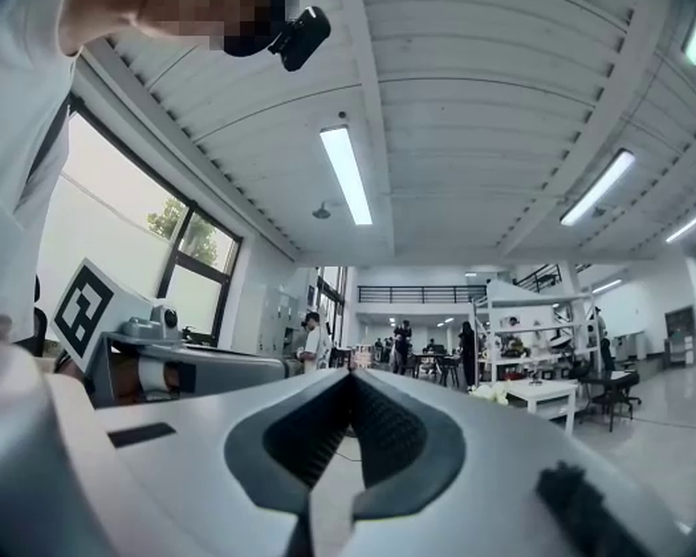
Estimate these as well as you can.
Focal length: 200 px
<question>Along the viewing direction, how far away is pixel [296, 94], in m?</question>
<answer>1.20</answer>
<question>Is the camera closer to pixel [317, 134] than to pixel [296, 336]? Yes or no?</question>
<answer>Yes.</answer>
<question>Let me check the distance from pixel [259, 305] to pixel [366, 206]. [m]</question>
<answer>1.79</answer>
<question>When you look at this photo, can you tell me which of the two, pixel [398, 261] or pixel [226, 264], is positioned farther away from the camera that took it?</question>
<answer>pixel [398, 261]</answer>
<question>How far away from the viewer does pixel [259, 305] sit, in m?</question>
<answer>2.46</answer>
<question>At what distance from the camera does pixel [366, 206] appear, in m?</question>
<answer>1.94</answer>
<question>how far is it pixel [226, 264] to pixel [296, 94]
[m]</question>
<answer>2.43</answer>
